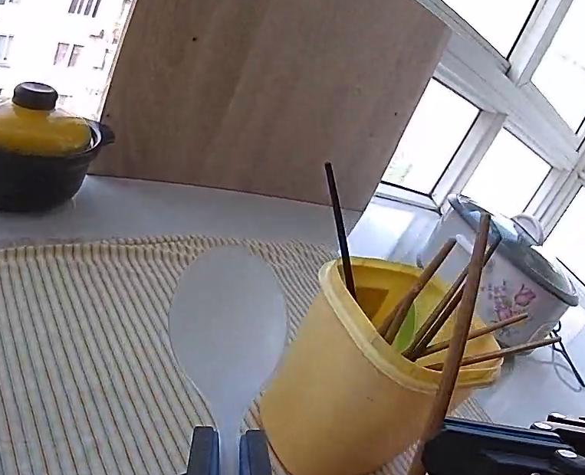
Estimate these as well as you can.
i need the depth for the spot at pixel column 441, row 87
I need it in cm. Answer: It's roughly 104.6 cm from the lens.
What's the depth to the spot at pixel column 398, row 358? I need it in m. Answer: Maybe 0.253 m.
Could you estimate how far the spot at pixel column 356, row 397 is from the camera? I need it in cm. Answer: Estimated at 27.1 cm.
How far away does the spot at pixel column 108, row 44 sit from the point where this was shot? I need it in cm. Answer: Depth: 59.5 cm.
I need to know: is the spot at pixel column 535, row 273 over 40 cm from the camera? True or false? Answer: True.
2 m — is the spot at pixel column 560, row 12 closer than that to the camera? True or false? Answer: True.
